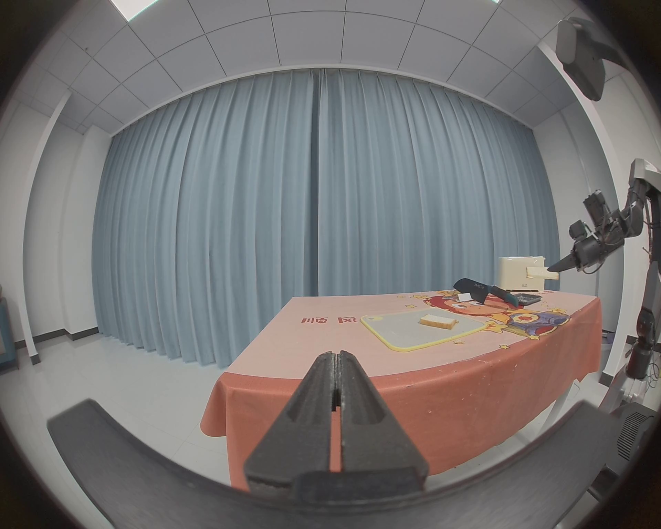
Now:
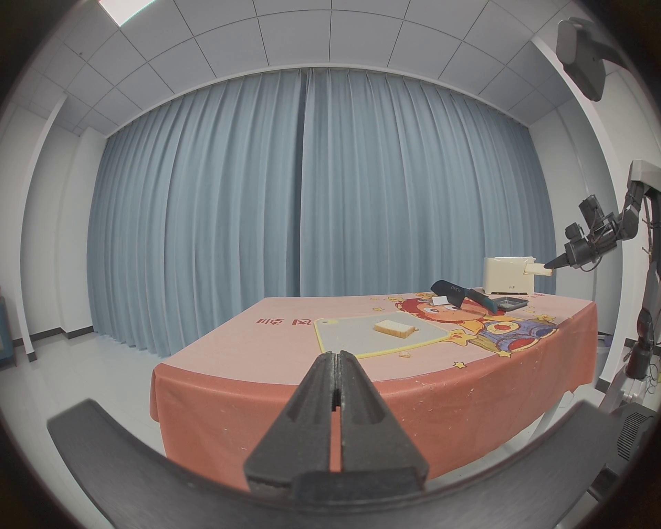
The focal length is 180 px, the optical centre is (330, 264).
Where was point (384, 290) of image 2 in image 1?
[399, 289]
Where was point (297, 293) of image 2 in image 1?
[317, 293]
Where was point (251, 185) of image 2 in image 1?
[267, 185]
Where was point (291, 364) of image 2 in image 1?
[366, 359]
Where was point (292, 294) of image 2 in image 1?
[313, 294]
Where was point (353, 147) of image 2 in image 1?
[368, 148]
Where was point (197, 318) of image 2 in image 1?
[211, 319]
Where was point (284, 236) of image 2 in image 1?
[302, 236]
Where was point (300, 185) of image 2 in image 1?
[316, 185]
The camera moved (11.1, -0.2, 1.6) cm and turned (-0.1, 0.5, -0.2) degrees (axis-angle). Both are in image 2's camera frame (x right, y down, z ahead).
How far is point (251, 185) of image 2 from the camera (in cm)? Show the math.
Match in image 1: (267, 185)
Lens distortion: too large to triangulate
Depth ≈ 123.4 cm
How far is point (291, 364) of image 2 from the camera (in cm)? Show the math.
Match in image 1: (366, 359)
Lens distortion: too large to triangulate
Depth ≈ 24.4 cm
